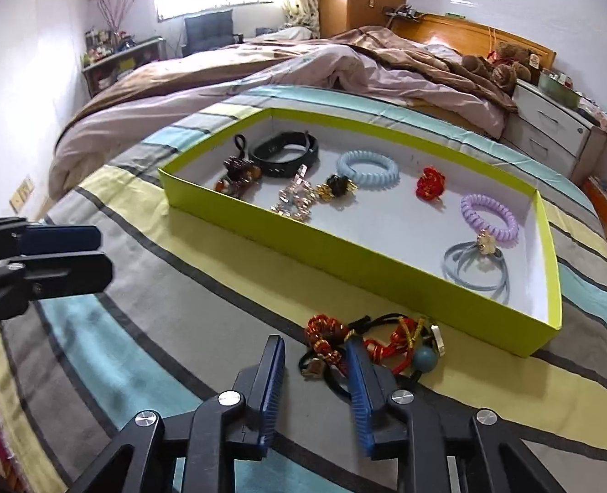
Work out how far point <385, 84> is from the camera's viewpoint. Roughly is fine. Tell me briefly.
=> About 80 centimeters.
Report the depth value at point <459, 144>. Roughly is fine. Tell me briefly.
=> 29 centimeters from the camera.
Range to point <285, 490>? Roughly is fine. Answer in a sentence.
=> It's roughly 8 centimeters from the lens.
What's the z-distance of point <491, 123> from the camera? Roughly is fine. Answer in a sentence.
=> I'd estimate 88 centimeters.
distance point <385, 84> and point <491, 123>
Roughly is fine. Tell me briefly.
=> roughly 50 centimeters
